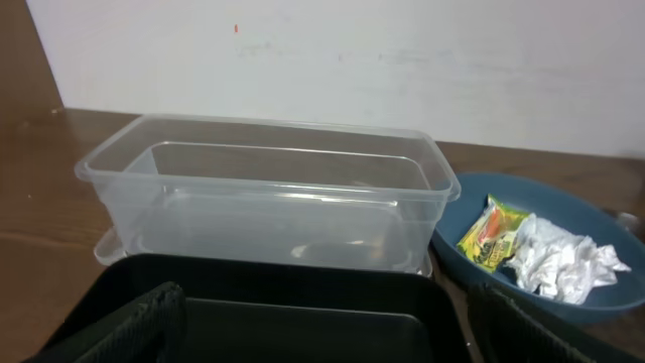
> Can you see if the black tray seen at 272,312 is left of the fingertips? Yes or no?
yes
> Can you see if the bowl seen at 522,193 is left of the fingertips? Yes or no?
no
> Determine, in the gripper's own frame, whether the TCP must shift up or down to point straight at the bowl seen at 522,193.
For pointing at the bowl seen at 522,193, the required vertical shift in the end effector's frame is down.
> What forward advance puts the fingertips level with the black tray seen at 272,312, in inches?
The approach depth from the fingertips to the black tray seen at 272,312 is about 5.0 inches.
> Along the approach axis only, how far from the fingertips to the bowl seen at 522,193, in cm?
The forward offset of the bowl seen at 522,193 from the gripper's fingertips along the gripper's pointing direction is 28.3 centimetres.
